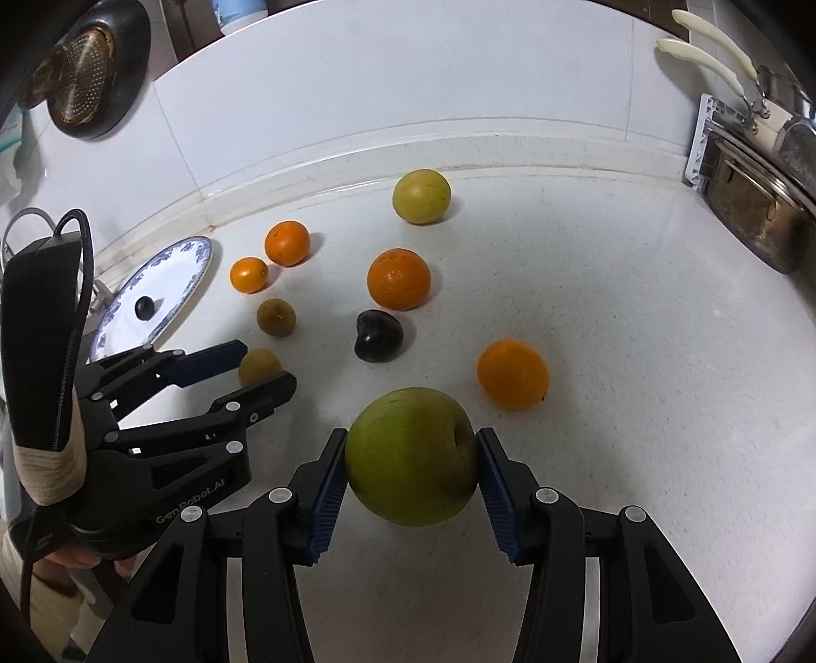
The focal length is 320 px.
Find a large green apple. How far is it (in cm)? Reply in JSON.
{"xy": [412, 457], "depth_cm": 8.8}
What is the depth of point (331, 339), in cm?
20.0
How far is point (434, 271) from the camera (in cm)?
22.5
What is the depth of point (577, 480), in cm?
12.9
